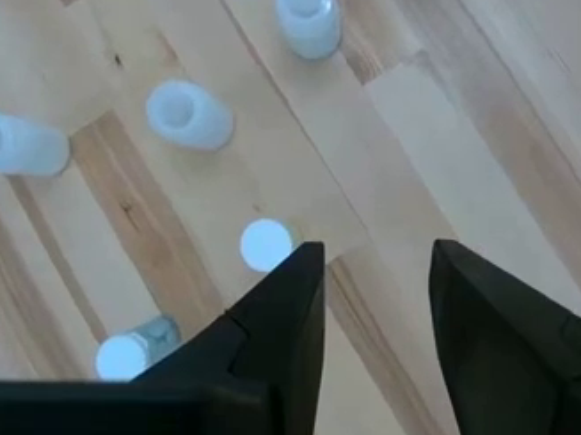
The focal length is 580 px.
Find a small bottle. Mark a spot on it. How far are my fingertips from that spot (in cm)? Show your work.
Where the fingertips would meet: pixel (379, 272), depth: about 10.9 cm
Small bottle: pixel (308, 11), depth: about 30.4 cm
Forward = object depth - fingertip depth = 30.4 - 10.9 = 19.5 cm
Right of the fingertips: about -1.8 cm
Down from the fingertips: about -10.4 cm
Distance = sqrt(forward^2 + right^2 + down^2) = sqrt(19.5^2 + (-1.8)^2 + (-10.4)^2) = 22.2 cm
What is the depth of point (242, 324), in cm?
7.2
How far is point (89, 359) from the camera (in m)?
0.356
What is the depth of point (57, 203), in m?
0.363
